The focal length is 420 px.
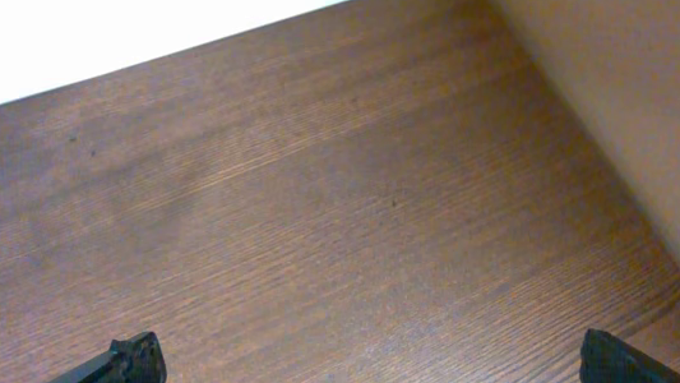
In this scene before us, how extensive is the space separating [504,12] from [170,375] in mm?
476

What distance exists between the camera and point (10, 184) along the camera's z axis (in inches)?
13.95

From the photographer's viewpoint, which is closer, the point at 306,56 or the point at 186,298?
the point at 186,298

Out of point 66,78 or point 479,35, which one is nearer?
point 66,78

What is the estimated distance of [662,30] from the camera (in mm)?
301

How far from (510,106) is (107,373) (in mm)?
408

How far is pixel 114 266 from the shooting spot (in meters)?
0.332

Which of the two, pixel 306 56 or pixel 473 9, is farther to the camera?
pixel 473 9

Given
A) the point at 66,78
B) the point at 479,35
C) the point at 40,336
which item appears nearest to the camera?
the point at 40,336

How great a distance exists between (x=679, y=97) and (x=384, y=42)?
26.1cm

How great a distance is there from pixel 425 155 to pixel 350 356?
0.188 m

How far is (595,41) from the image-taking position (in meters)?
0.359

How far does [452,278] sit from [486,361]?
0.225 feet

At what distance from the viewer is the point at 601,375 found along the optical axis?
8.1 centimetres

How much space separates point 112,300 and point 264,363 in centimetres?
12.6

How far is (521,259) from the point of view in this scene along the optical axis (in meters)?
0.345

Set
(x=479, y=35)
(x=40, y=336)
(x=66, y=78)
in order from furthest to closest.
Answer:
(x=479, y=35) → (x=66, y=78) → (x=40, y=336)

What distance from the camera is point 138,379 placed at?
0.289ft

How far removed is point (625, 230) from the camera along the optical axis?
14.13 inches

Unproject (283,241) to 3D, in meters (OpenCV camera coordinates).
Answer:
(-0.046, 0.042, 0.344)

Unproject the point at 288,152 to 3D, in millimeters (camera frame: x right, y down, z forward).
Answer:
(-45, -35, 376)

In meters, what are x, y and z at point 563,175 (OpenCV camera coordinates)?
(0.210, -0.015, 0.378)

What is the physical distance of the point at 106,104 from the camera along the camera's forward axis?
0.387m
